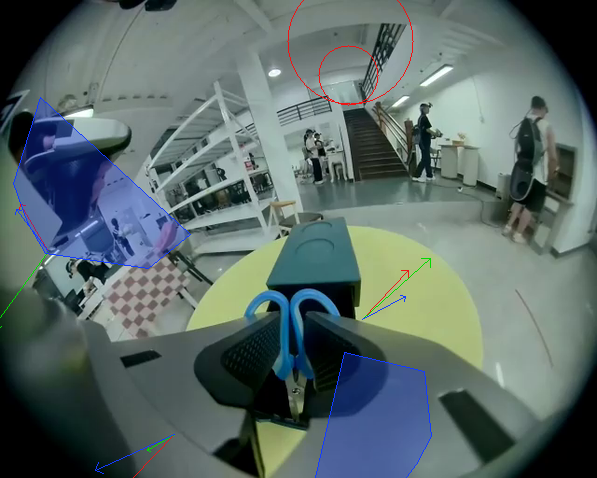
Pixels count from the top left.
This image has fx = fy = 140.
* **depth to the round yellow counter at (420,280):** 0.22 metres
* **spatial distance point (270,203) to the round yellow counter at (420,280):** 1.24 metres
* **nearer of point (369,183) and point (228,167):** point (369,183)
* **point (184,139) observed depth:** 1.36 metres
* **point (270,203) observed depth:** 1.28 metres
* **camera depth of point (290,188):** 1.75 metres
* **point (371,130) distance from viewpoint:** 2.85 metres
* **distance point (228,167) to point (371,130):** 6.46 metres
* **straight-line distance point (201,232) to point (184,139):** 1.99 metres
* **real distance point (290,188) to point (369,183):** 1.80 metres
